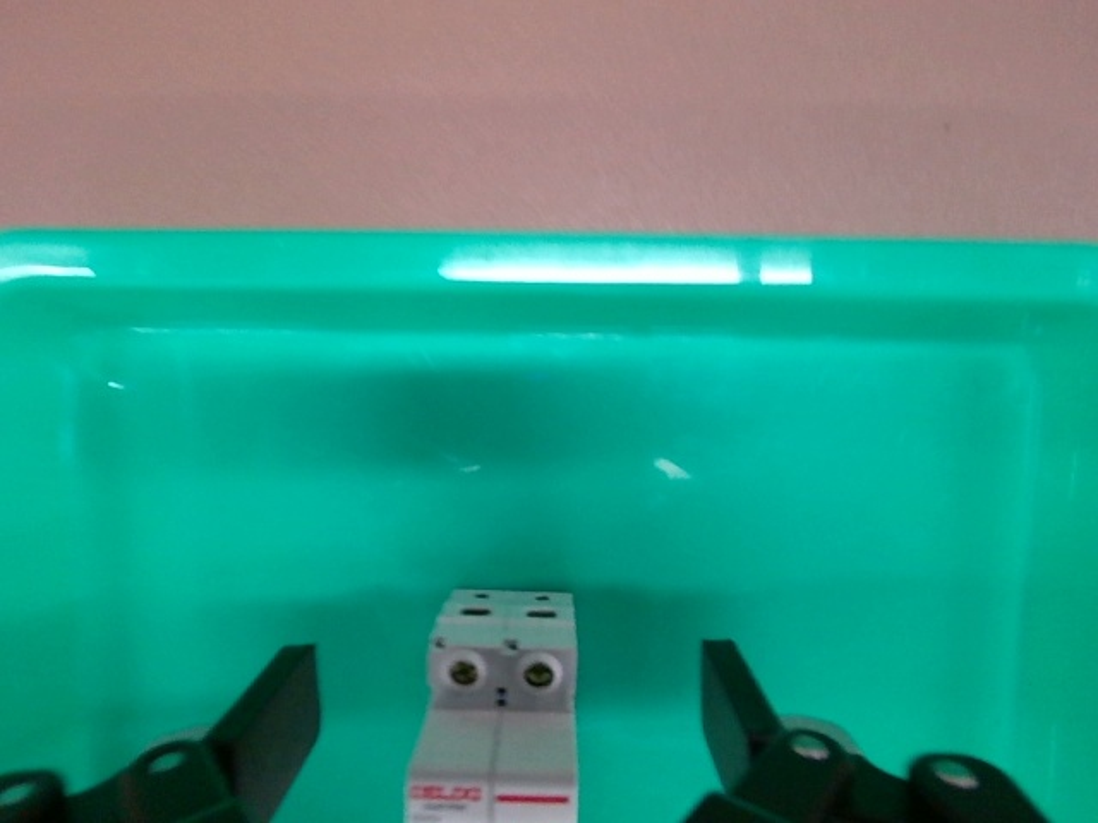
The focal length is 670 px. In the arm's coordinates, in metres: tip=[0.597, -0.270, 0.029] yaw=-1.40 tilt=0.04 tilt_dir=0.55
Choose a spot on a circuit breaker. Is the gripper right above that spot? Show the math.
Circuit breaker: at (500, 722)
Going straight down, the gripper lands at: (509, 655)
Offset right in the picture ≈ -0.002 m
Offset up in the picture ≈ -0.012 m
Picture right, in the arm's axes = (cos(yaw), sin(yaw)) = (cos(-1.40), sin(-1.40)) = (0.170, -0.985)
Picture up, in the arm's axes = (-sin(yaw), cos(yaw)) = (0.985, 0.170)
Move = offset right × picture right + offset up × picture up = -0.002 × (0.170, -0.985) + (-0.012) × (0.985, 0.170) = (-0.012, 0.000) m
New position = tip + move = (0.597, -0.270) + (-0.012, 0.000) = (0.585, -0.270) m
Distance to move = √((-0.012)² + 0.000²) = 0.012 m
Lined up (within 0.02 m)? 0.012 < 0.02, so yes
